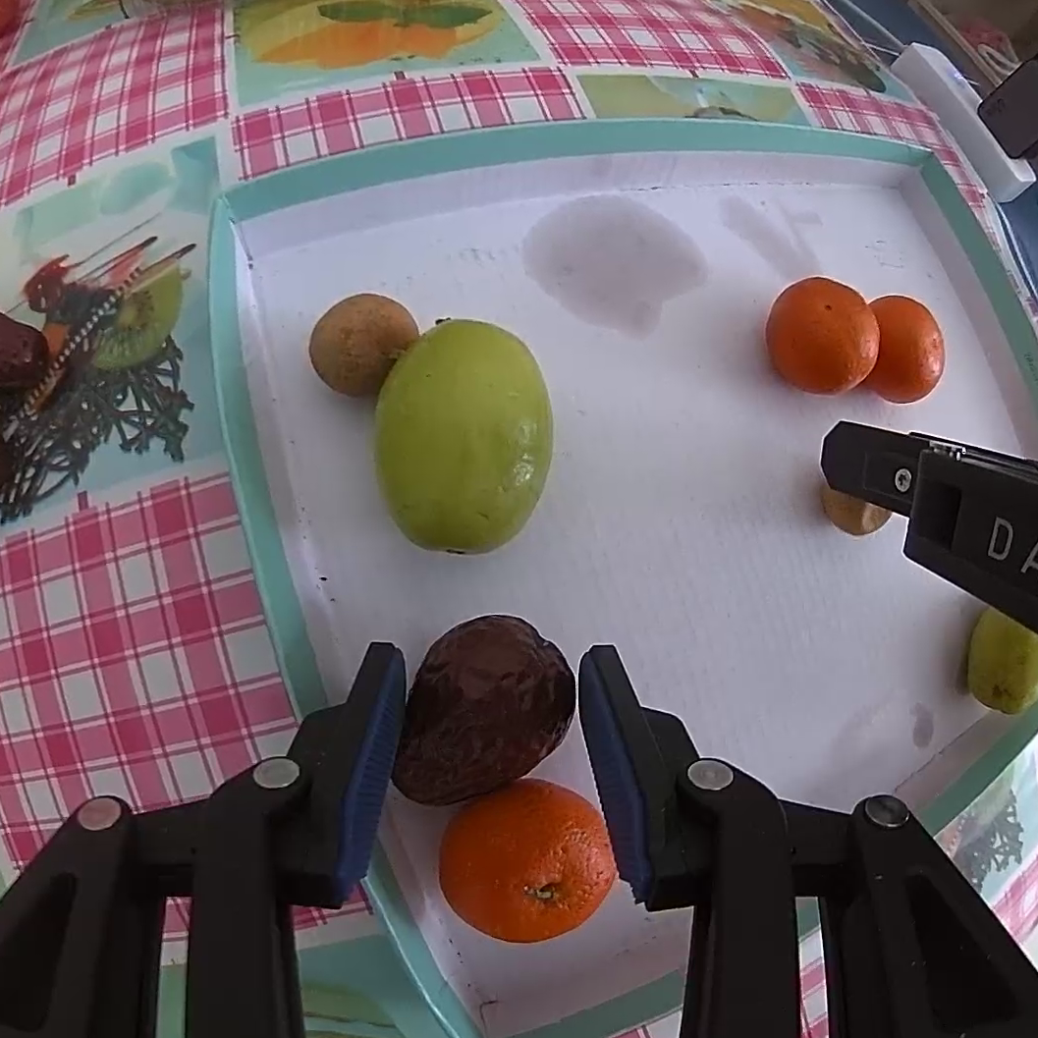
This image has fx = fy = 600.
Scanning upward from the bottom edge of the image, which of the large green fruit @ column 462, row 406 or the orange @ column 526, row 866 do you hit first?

The orange

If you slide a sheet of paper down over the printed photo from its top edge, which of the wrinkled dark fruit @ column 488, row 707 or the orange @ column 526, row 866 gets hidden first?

The wrinkled dark fruit

